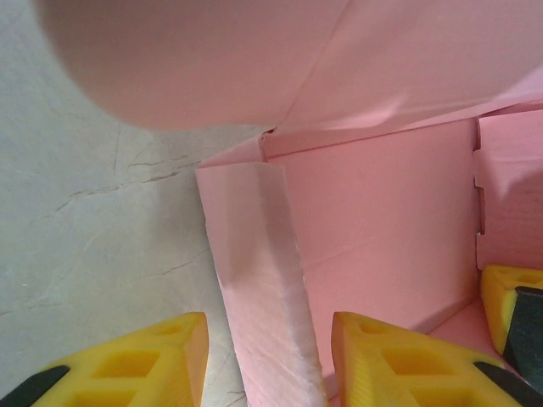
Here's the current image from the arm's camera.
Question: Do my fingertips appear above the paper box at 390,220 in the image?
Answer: no

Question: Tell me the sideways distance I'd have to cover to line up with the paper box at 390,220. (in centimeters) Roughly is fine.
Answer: right by 5 centimeters

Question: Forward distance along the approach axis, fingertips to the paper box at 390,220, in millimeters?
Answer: roughly 56 millimeters

